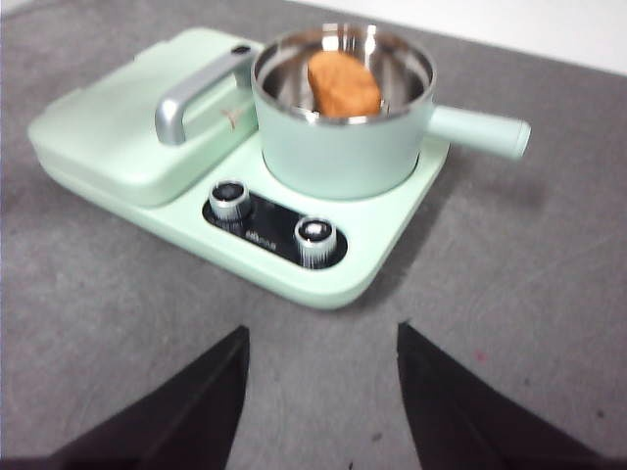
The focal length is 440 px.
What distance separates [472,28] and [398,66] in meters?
0.386

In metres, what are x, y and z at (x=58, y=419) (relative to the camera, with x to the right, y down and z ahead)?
(-0.191, 0.135, 0.321)

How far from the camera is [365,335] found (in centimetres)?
36.4

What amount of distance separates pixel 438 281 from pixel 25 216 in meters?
0.416

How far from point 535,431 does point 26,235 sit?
0.490 m

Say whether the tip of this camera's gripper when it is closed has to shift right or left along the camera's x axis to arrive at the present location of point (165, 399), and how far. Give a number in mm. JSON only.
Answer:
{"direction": "left", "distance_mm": 30}

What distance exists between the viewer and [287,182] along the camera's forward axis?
0.397 meters

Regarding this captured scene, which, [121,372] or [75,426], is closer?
[75,426]

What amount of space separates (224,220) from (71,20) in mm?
630

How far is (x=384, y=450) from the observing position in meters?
0.307

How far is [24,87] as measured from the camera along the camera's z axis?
2.017 feet

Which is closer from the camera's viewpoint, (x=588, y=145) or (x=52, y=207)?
(x=52, y=207)

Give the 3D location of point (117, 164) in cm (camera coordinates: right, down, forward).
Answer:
(-17.3, -5.9, 37.5)

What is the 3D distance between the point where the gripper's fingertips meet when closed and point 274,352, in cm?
24.4

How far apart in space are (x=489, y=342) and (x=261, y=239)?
20.3 centimetres

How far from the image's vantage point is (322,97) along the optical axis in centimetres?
37.9

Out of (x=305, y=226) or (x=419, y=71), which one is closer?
(x=305, y=226)

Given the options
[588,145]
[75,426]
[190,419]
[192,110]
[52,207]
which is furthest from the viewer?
[588,145]

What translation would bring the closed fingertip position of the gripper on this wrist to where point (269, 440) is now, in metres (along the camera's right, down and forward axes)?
(-0.037, 0.116, 0.188)

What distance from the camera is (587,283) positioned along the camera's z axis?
0.397 meters

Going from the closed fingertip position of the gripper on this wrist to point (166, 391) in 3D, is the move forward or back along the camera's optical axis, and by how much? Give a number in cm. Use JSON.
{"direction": "back", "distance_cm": 3.7}

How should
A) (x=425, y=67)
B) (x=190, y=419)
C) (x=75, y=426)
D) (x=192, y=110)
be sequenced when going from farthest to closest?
(x=192, y=110) > (x=425, y=67) > (x=75, y=426) > (x=190, y=419)

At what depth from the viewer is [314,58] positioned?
400 mm

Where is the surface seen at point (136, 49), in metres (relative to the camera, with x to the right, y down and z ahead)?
(-0.286, -0.286, 0.688)

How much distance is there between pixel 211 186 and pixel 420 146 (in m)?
0.193

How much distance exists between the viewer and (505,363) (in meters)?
0.348

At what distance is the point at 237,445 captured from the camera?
1.016 feet
